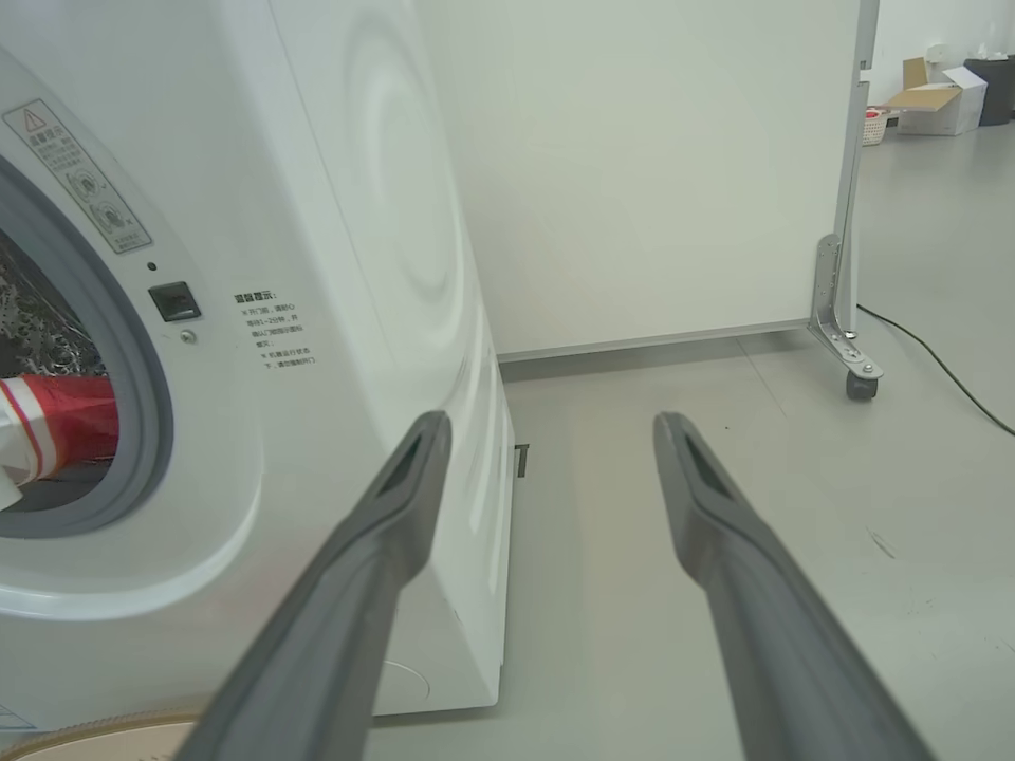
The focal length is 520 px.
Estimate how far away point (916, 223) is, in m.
1.43
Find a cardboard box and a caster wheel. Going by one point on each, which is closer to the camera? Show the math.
Cardboard box: pixel (938, 104), depth ≈ 240.5 cm
Caster wheel: pixel (863, 387), depth ≈ 79.7 cm
Compare the depths: 79.7 < 240.5
Answer: caster wheel
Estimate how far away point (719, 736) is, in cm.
47.5
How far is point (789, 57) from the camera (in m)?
0.71
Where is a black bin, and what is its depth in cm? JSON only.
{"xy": [999, 72], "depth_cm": 239.4}
